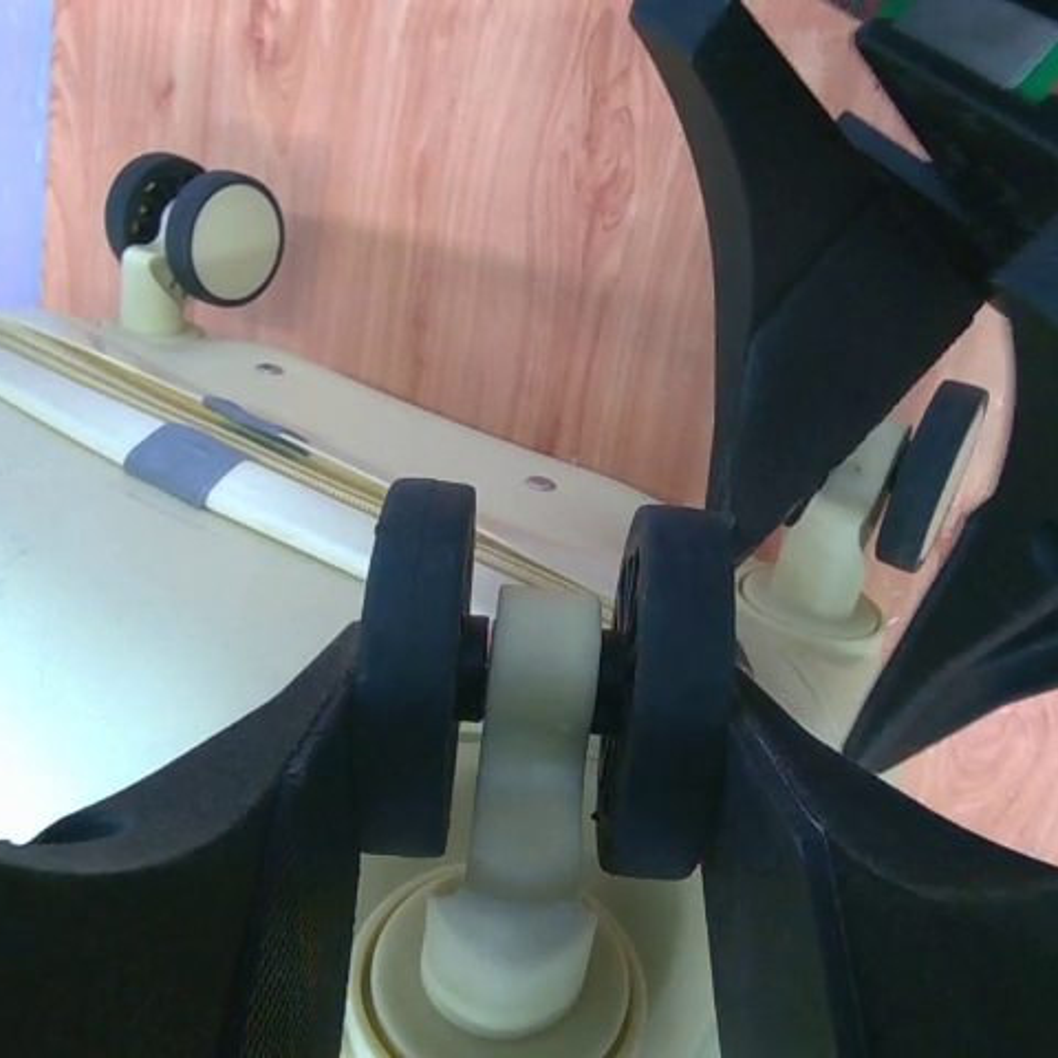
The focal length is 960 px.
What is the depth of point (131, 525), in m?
0.221
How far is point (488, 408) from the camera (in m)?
0.421
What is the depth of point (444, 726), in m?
0.118
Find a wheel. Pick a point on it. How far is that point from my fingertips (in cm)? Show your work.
Where the fingertips would meet: pixel (559, 657), depth ≈ 14.9 cm
Wheel: pixel (417, 662), depth ≈ 11.7 cm
Forward = object depth - fingertip depth = 11.7 - 14.9 = -3.2 cm
Right of the fingertips ≈ -1.7 cm
Down from the fingertips ≈ -0.3 cm
Total distance = sqrt(forward^2 + right^2 + down^2) = sqrt((-3.2)^2 + (-1.7)^2 + (-0.3)^2) = 3.6 cm
